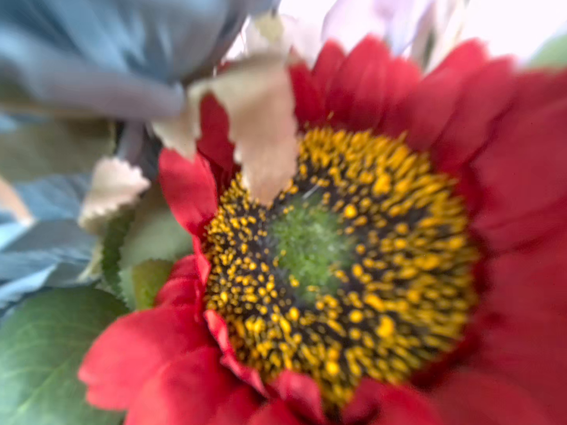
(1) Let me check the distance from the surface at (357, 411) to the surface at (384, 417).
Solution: approx. 0.006 m
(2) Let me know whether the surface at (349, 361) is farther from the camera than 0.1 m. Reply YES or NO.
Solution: NO
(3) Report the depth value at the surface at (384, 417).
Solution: approx. 0.053 m
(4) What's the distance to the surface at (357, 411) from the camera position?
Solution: approx. 0.057 m
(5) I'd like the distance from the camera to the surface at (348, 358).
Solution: approx. 0.064 m
